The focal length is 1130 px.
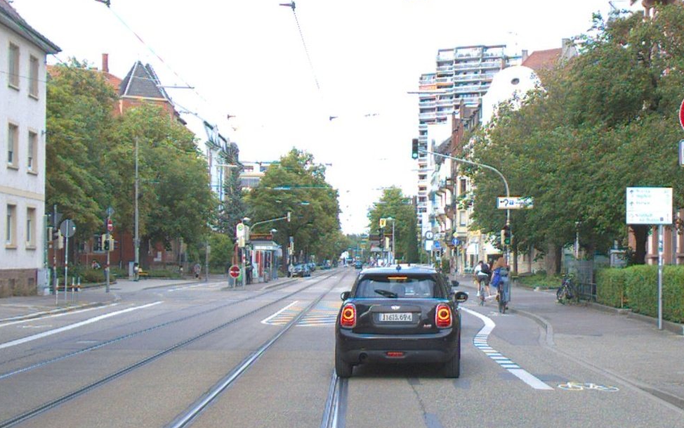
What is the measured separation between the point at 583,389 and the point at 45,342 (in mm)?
11730

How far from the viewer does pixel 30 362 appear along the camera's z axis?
696 inches

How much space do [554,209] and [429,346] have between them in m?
20.9

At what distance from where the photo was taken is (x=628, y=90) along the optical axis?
33711 millimetres

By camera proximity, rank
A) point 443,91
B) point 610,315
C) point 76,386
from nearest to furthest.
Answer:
point 76,386, point 610,315, point 443,91

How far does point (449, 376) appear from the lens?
15.3 meters

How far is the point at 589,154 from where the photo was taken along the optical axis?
1289 inches

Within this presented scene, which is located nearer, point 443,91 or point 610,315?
point 610,315

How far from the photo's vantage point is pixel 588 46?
35179mm

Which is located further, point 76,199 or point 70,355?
point 76,199

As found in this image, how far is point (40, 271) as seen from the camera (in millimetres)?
48622

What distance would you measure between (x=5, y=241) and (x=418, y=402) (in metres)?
34.6

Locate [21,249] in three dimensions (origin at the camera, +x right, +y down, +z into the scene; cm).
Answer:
(-1293, 138, 4638)

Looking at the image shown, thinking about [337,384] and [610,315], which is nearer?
[337,384]

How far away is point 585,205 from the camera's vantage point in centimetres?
3268

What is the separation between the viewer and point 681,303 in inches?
911

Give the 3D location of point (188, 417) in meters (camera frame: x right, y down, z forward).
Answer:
(-1.55, 1.96, 11.49)

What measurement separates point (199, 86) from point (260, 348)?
30.0m

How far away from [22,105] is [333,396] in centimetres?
3641

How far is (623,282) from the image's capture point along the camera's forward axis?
102 ft

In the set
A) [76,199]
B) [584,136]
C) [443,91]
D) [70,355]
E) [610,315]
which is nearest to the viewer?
[70,355]

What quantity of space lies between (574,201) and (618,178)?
1.73 metres

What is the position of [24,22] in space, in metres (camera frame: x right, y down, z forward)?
(-13.58, -7.76, 49.48)
